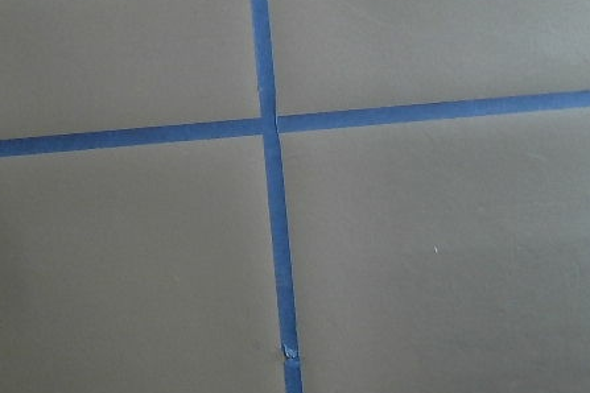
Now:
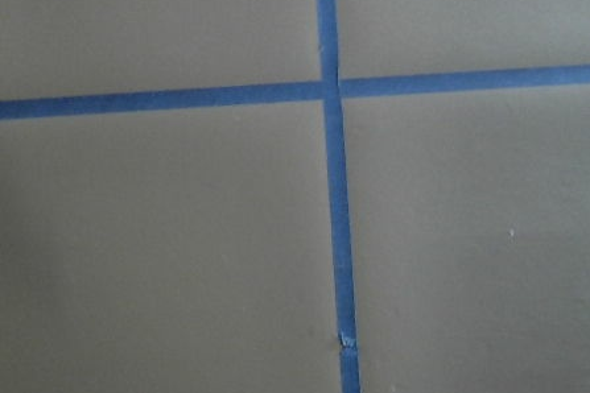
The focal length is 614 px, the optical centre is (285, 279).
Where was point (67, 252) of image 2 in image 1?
[33, 277]
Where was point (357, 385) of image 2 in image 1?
[300, 392]
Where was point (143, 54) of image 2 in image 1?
[100, 98]
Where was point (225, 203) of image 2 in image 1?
[175, 229]
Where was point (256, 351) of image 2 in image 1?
[207, 363]
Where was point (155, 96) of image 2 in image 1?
[111, 135]
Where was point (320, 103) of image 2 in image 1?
[260, 138]
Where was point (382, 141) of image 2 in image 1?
[316, 170]
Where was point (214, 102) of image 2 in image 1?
[164, 139]
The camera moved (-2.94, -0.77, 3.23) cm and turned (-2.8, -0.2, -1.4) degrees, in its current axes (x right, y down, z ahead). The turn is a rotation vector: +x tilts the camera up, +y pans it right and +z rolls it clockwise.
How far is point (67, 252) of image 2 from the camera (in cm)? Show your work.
Same point in image 1: (33, 277)
Lens distortion: small
Without the rotation = (33, 277) rotated by (2.8, 0.2, 1.4) degrees = (36, 241)
Shift in x = 36 - 67 = -31 px
Pixels from centre = 36 - 285 = -249 px
Depth = (focal length * move right - pixels from centre * move ahead) / shift = (614 * (-2.94) - (-249) * 3.23) / (-31) = (-1805.16 - (-804.27)) / (-31) = -1000.89 / (-31) = 32.3 cm
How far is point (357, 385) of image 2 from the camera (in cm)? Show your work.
Same point in image 1: (300, 392)
Lens distortion: small
Without the rotation = (300, 392) rotated by (2.8, 0.2, 1.4) degrees = (300, 362)
Shift in x = 300 - 357 = -57 px
Pixels from centre = 300 - 285 = 15 px
Depth = (focal length * move right - pixels from centre * move ahead) / shift = (614 * (-2.94) - 15 * 3.23) / (-57) = (-1805.16 - 48.45) / (-57) = -1853.61 / (-57) = 32.5 cm
